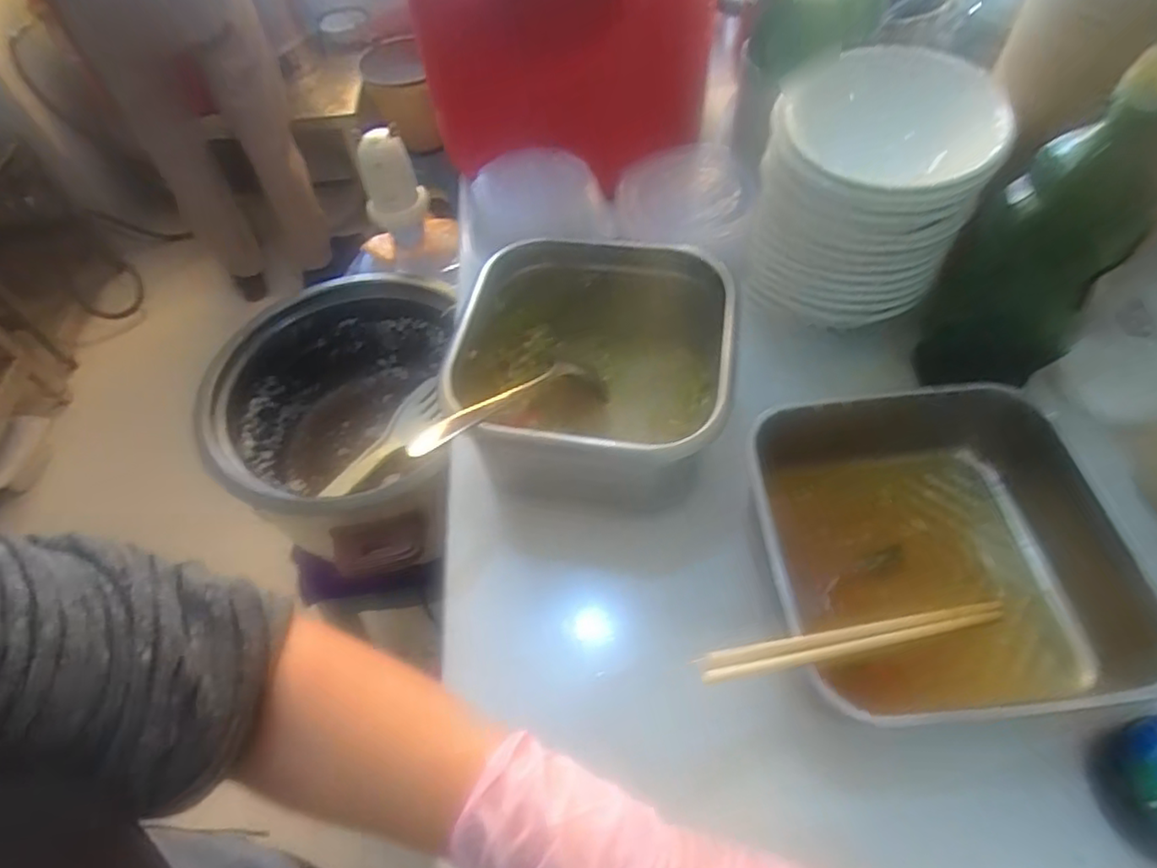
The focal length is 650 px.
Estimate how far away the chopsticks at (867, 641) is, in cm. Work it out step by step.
Opposite edges: (700, 670), (1002, 613)
Actual span ≈ 16.8 cm
Span in pixels = √((1002 − 700)² + (670 − 613)²) = 307 px
Distance from the camera = focal length × actual span / span in pixels = 650 × 16.8 / 307 = 35.6 cm
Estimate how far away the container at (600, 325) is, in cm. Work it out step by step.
Opposite edges: (448, 346), (733, 345)
Actual span ≈ 20.5 cm
Span in pixels = √((733 − 448)² + (346 − 345)²) = 285 px
Distance from the camera = focal length × actual span / span in pixels = 650 × 20.5 / 285 = 46.8 cm
